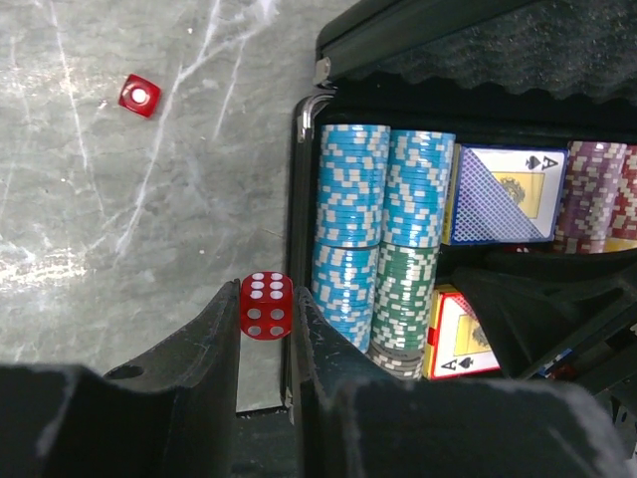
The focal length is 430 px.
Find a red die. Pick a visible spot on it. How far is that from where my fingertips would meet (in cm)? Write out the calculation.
Where the fingertips would meet: at (269, 292), depth ≈ 14.9 cm
Red die: at (140, 92), depth ≈ 21.9 cm
Forward = object depth − fingertip depth = 21.9 − 14.9 = 7.0 cm
Right of the fingertips ≈ -6.9 cm
Down from the fingertips ≈ -9.4 cm
Straight-line distance = √(forward² + right² + down²) = √(7.0² + (-6.9)² + (-9.4)²) = 13.6 cm
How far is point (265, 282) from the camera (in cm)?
13.7
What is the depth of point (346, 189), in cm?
23.6
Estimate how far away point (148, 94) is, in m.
0.221
